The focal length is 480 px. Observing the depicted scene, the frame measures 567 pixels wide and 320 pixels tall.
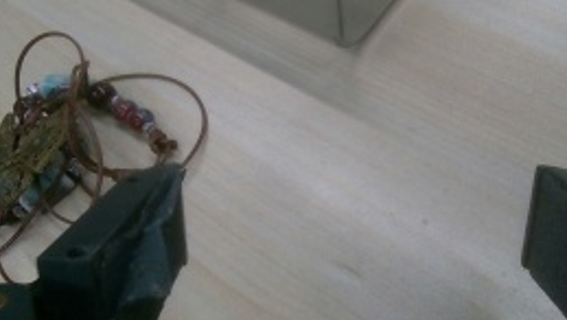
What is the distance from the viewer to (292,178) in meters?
0.145

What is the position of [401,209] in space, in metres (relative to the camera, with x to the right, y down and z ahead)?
(0.034, 0.014, 0.135)

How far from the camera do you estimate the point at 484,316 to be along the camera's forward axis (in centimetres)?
11.8

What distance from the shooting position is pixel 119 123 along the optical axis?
0.543 feet

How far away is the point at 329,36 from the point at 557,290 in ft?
0.355

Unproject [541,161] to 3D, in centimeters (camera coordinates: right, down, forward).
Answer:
(7.5, 0.0, 13.4)

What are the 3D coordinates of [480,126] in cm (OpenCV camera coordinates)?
(6.0, -1.0, 14.2)

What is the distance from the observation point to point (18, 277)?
0.146 meters

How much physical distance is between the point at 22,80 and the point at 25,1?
0.044 metres

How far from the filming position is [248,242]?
13.8cm

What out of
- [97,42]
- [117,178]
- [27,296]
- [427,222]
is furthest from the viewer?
[97,42]

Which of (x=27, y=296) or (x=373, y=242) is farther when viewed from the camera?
(x=373, y=242)

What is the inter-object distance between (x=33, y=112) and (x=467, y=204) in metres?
0.138

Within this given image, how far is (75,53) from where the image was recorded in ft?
0.609

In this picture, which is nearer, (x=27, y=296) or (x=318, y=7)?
(x=27, y=296)

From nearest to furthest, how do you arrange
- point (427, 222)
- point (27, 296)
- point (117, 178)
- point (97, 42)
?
point (27, 296)
point (427, 222)
point (117, 178)
point (97, 42)

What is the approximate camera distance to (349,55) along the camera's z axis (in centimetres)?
16.3

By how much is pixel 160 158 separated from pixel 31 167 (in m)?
0.037

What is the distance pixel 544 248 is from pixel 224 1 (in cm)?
14.5

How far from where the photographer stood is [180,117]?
0.163 m

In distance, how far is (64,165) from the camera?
14.9cm

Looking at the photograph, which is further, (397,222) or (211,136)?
(211,136)

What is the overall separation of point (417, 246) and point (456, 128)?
0.040 metres
